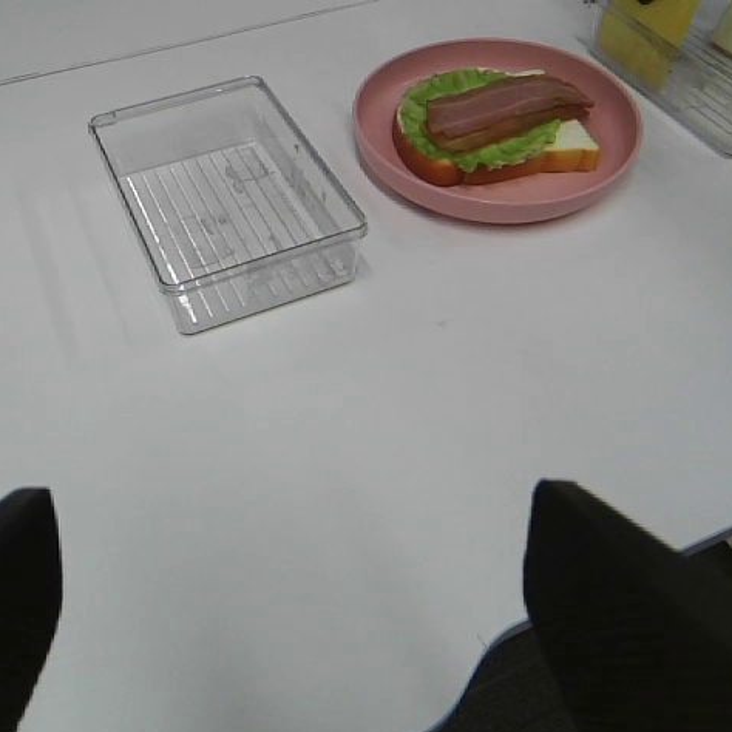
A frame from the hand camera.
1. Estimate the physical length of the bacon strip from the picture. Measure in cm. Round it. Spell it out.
twelve centimetres
